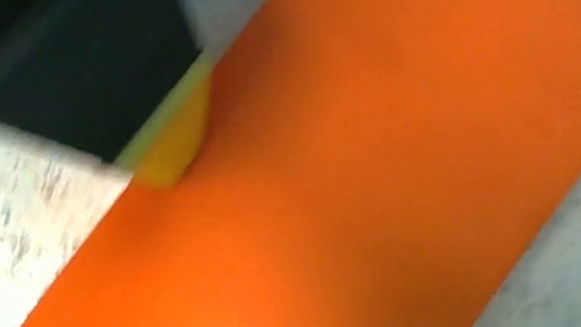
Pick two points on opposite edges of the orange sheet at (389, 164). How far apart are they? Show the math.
True size ≈ 10.3 cm
Edge pixels: (234, 47), (516, 260)
Size in pixels = sqrt((516 - 234)^2 + (260 - 47)^2) = 353 px
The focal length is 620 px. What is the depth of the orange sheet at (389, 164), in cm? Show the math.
Depth = focal length * true size / size in pixels = 620 * 10.3 / 353 = 18.1 cm
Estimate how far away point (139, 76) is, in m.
0.136
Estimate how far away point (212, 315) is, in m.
0.184
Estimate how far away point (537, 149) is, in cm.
17.2
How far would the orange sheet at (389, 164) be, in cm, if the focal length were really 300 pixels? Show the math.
Depth = focal length * true size / size in pixels = 300 * 10.3 / 353 = 8.8 cm
